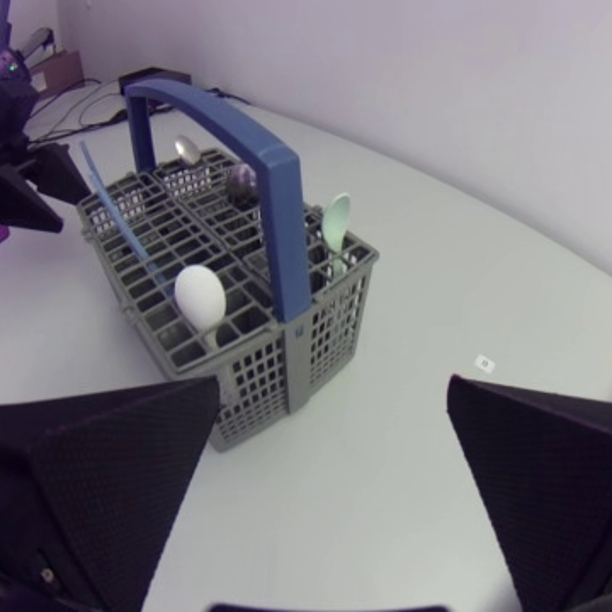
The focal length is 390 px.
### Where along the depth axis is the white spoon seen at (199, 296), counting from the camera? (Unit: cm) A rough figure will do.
18 cm

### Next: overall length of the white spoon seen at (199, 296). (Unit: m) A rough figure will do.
0.04 m

